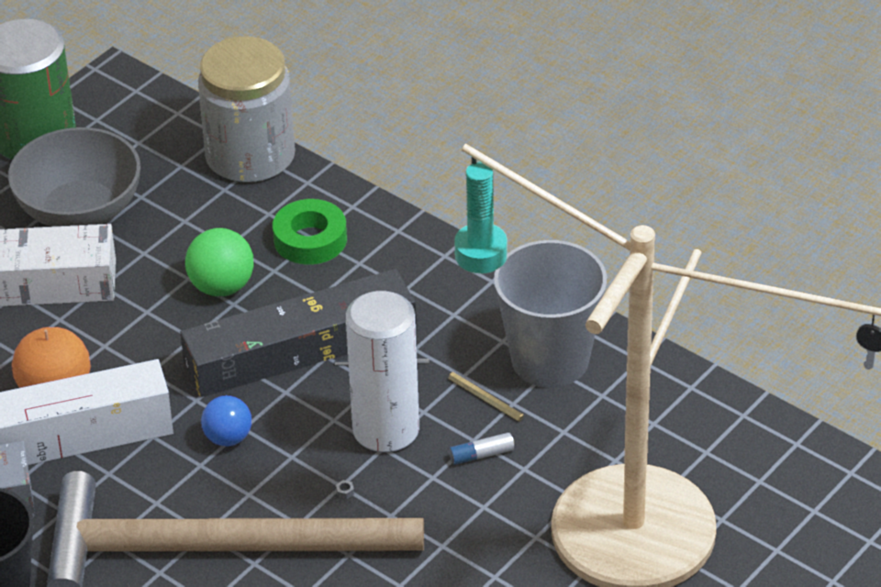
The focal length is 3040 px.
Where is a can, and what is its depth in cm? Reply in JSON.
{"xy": [383, 371], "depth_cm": 235.1}
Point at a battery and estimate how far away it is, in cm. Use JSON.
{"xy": [481, 448], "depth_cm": 240.2}
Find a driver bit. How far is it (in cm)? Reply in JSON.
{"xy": [485, 396], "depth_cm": 245.3}
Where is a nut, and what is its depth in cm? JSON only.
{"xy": [345, 485], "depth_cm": 238.9}
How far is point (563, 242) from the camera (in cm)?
245.6
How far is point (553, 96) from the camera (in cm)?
409.6
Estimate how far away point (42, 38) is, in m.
2.634
